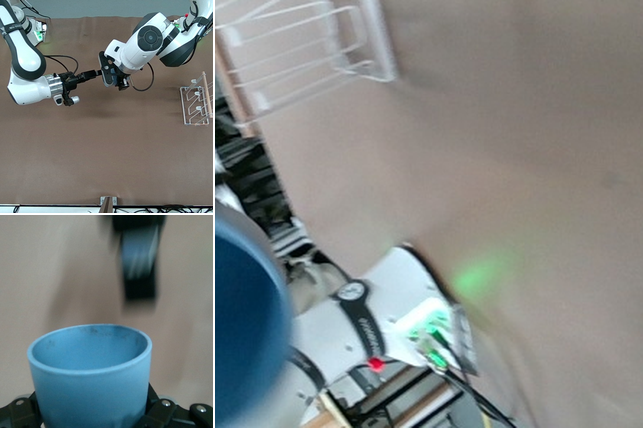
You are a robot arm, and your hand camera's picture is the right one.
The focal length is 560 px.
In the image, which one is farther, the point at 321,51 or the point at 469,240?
the point at 321,51

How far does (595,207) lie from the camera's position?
51.2 cm

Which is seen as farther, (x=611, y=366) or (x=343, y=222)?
(x=343, y=222)

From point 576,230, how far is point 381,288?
0.434 m

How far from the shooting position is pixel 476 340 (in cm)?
90.6

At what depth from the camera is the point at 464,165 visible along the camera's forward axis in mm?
668

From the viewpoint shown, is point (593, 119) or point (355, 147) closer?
point (593, 119)

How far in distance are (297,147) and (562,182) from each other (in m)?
0.831

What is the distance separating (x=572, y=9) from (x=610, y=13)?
33 millimetres

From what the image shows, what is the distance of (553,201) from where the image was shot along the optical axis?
21.98 inches

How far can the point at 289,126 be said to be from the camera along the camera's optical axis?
4.001 feet

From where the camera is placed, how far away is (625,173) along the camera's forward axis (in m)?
0.465

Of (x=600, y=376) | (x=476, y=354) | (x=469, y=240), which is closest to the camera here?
(x=600, y=376)

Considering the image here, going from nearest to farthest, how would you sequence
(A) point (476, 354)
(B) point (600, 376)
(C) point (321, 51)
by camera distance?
(B) point (600, 376) → (C) point (321, 51) → (A) point (476, 354)

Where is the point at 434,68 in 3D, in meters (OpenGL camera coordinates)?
(0.004, 0.157, -0.621)

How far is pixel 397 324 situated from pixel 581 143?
48.9 cm

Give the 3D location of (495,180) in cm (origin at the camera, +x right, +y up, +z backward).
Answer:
(7.2, 3.6, -62.7)

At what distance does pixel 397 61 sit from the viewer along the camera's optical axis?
681 millimetres

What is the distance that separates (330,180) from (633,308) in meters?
0.755

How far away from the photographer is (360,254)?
4.064ft

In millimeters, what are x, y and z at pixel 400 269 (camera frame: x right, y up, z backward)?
(-49, -93, -932)

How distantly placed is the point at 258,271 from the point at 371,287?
28.16 inches

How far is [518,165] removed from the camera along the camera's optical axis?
1.901ft
